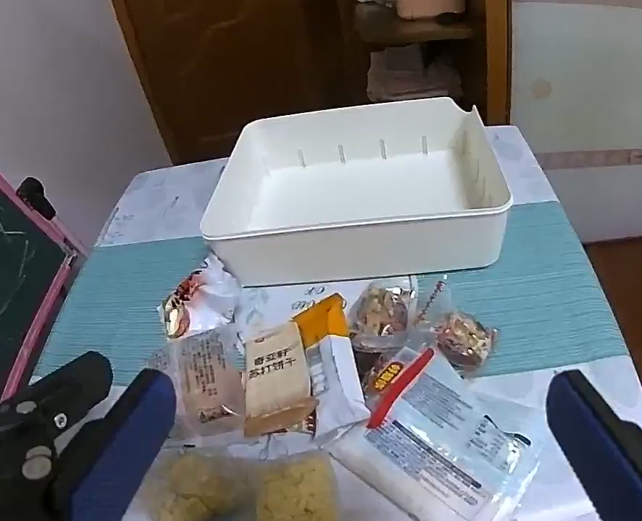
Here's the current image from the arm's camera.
<question>What's the range from the camera to the spot at pixel 303,185? Answer in inches. Number only.</question>
<answer>24.2</answer>
<question>How far is the spot at pixel 167,346 from where the picture was taken? Answer in inches. Number only.</question>
<answer>15.5</answer>
<question>Is the spot at pixel 625,164 set back farther from the camera than the spot at pixel 602,262?</question>
<answer>no</answer>
<question>how far away is the spot at pixel 262,19 from the camera in this shot
Answer in inches. Number only.</question>
<answer>56.9</answer>
<question>Does the spot at pixel 614,159 sit beyond the 20 inches mark from the camera?</question>
<answer>yes</answer>
<question>camera to the spot at pixel 366,1 distance pls
Answer in inches. Number only.</question>
<answer>47.2</answer>
